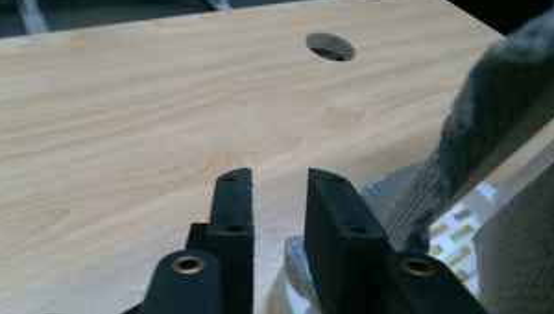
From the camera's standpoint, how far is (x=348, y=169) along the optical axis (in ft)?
0.934

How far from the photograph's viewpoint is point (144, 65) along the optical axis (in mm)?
311

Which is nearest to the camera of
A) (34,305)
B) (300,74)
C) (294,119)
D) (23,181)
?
(34,305)

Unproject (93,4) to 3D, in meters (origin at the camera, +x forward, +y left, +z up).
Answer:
(1.532, 0.717, 0.593)

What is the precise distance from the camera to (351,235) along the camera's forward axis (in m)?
0.076

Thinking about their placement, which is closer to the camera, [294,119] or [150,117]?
[150,117]

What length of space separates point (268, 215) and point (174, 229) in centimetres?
5.7

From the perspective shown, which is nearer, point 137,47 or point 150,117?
point 150,117

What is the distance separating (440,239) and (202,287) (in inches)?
8.44

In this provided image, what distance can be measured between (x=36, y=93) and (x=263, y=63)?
0.180m

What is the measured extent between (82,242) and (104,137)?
0.258ft

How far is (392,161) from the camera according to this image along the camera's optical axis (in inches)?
11.92

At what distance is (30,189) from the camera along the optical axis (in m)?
0.210

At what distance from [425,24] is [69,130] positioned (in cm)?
41.0

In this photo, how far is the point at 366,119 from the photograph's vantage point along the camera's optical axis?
0.331m

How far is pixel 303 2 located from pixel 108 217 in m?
0.338

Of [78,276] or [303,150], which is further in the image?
[303,150]

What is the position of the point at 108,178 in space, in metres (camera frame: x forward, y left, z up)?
(0.229, 0.100, -0.013)

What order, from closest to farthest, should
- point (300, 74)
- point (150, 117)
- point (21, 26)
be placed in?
point (150, 117) → point (300, 74) → point (21, 26)

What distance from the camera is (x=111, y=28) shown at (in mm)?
335

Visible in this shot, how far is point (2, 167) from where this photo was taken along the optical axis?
215mm

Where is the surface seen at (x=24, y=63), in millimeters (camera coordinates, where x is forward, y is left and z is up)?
(279, 184, 68)

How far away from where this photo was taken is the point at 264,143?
0.929ft
